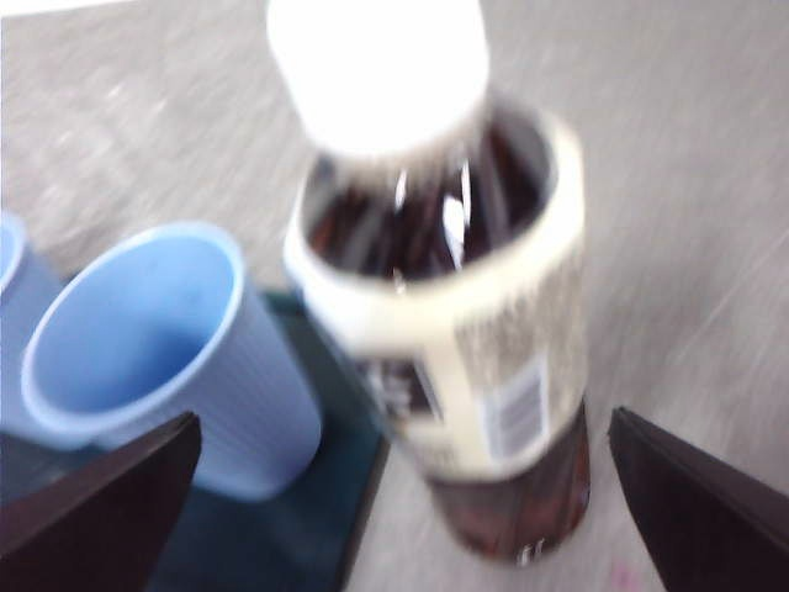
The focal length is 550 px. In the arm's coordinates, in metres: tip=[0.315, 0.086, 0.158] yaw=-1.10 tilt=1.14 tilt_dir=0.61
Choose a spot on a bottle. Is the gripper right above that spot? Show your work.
Bottle: pixel (456, 308)
Where the gripper would land: (408, 427)
Error right in the image ≈ 0.020 m
Error up in the image ≈ -0.002 m
Image right, in the arm's axes = (cos(yaw), sin(yaw)) = (cos(-1.10), sin(-1.10)) = (0.454, -0.891)
Image up, in the arm's axes = (-sin(yaw), cos(yaw)) = (0.891, 0.454)
Move = error right × image right + error up × image up = 0.020 × (0.454, -0.891) + (-0.002) × (0.891, 0.454) = (0.007, -0.019) m
Goal = tip + move = (0.315, 0.086) + (0.007, -0.019) = (0.322, 0.067) m
Length of the move = √(0.007² + (-0.019)²) = 0.02025 m
Lined up (within 0.02 m)? 0.02025 ≥ 0.02, so no
